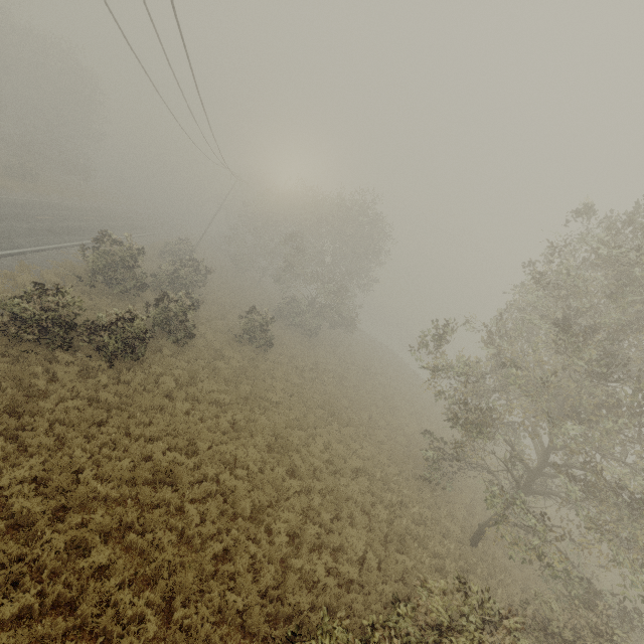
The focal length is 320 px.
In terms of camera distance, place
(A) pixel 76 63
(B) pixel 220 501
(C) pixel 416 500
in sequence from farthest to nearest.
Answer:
(A) pixel 76 63 > (C) pixel 416 500 > (B) pixel 220 501

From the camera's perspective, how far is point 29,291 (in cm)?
1121

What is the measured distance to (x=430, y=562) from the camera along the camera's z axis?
11.0 m

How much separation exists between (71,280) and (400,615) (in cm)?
2099

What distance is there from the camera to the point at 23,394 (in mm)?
9891

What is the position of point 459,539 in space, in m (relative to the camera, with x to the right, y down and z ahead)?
(5.73, 9.09, 13.44)

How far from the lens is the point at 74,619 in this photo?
19.5ft

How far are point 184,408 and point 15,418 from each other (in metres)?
4.87

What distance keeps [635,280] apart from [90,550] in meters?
15.0

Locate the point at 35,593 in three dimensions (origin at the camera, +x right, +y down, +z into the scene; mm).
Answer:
(-5154, 4882, 5797)

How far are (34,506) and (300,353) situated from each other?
20.0m

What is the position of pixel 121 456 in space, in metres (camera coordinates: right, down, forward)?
(-5.81, 3.89, 9.32)

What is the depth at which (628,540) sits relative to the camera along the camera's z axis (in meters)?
8.73

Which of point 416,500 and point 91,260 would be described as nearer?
point 416,500

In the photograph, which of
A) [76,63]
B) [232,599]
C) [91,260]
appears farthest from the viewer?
[76,63]

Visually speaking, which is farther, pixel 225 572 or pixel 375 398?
pixel 375 398

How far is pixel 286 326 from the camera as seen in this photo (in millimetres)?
30938

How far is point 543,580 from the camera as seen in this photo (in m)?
11.7

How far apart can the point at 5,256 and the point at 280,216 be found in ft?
95.9

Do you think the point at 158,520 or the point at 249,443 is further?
the point at 249,443

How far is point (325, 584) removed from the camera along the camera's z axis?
29.6 feet
